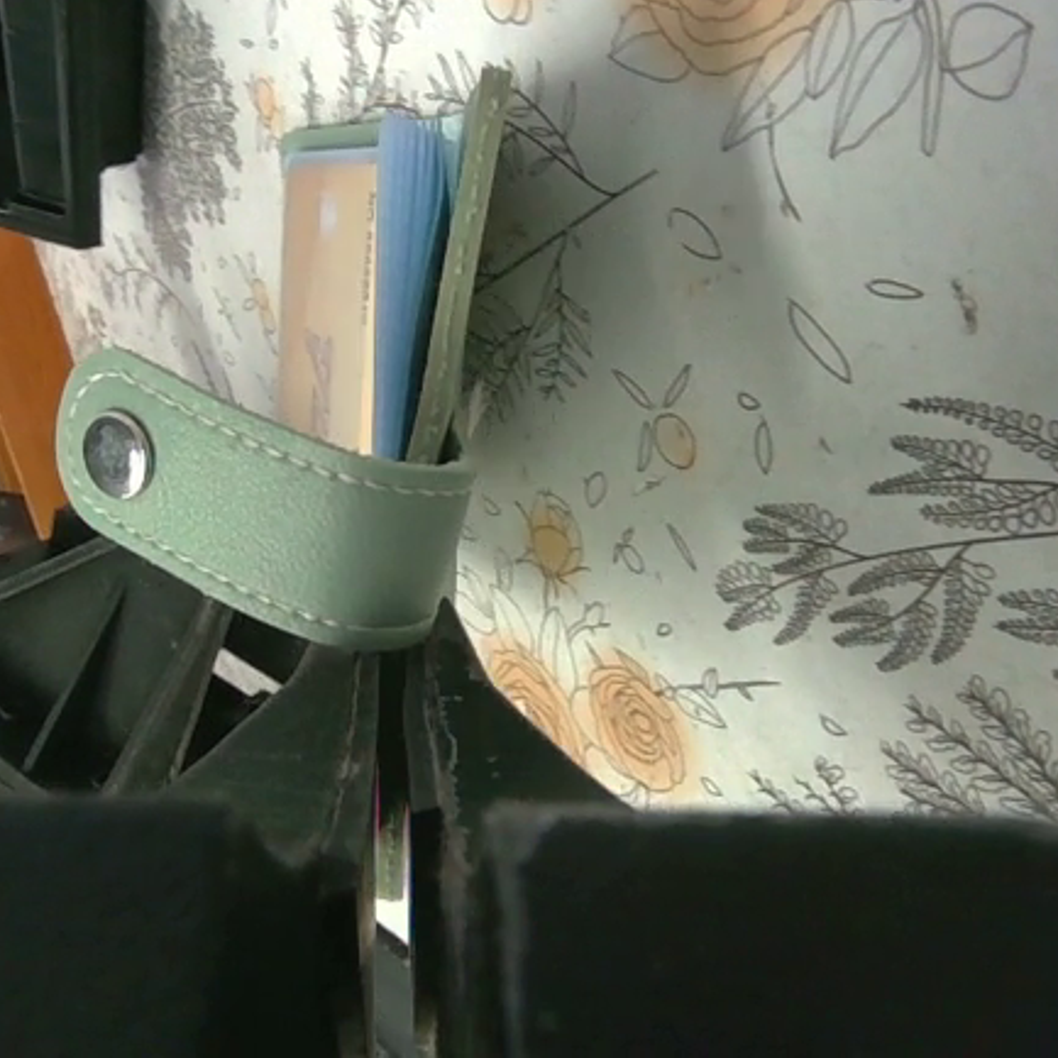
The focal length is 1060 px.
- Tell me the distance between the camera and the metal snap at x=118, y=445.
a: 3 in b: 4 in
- b: 4 in
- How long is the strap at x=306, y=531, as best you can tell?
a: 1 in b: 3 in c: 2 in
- c: 2 in
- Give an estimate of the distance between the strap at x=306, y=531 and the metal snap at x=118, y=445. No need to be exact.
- 1 in
